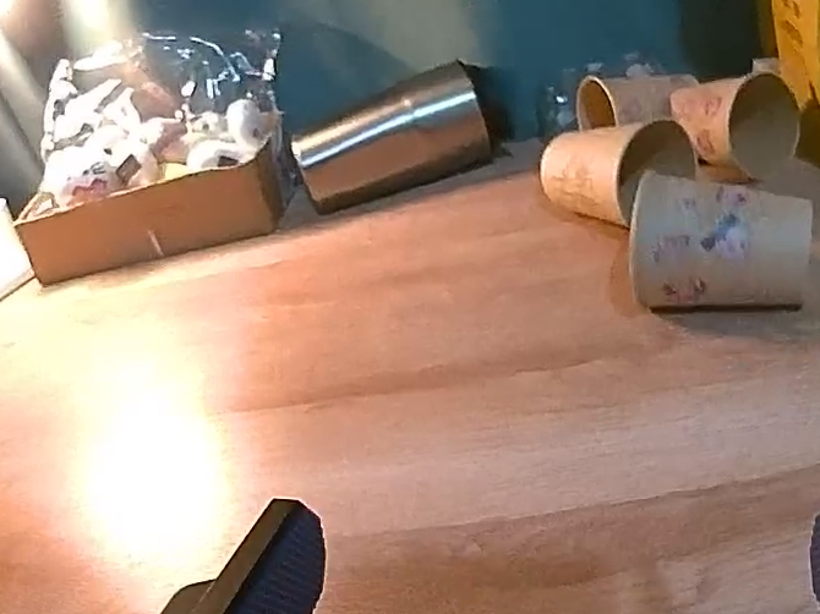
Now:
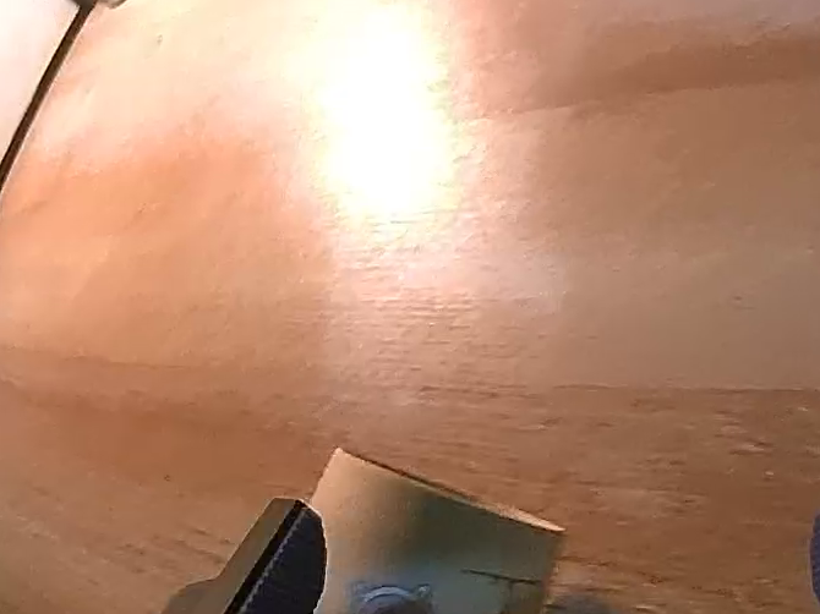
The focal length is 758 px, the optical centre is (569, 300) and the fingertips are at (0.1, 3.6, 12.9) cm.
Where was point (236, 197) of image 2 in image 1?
[71, 447]
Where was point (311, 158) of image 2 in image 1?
[126, 426]
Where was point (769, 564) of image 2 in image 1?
out of view
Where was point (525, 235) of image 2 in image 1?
[266, 471]
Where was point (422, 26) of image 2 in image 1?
[217, 359]
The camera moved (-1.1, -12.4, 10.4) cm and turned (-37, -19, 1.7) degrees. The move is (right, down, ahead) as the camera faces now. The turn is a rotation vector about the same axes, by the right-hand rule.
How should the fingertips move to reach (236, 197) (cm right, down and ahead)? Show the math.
In image 1: (71, 447)
Lens distortion: too large to triangulate
Depth by eye ≈ 30.4 cm
Right of the camera ≈ -14.4 cm
Down from the camera ≈ -4.5 cm
From the fingertips = (right, down, depth) - fingertips = (-14.4, -4.5, 30.4) - (0.1, 3.6, 12.9) = (-14.5, -8.1, 17.5) cm
Would the fingertips close on that exact spot? no
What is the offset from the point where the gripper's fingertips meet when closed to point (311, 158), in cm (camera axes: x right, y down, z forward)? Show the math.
In image 1: (126, 426)
Lens distortion: too large to triangulate
Depth by eye ≈ 29.1 cm
Right of the camera ≈ -10.5 cm
Down from the camera ≈ -5.8 cm
From the fingertips = (right, down, depth) - fingertips = (-10.5, -5.8, 29.1) - (0.1, 3.6, 12.9) = (-10.6, -9.4, 16.2) cm
Would the fingertips close on that exact spot? no
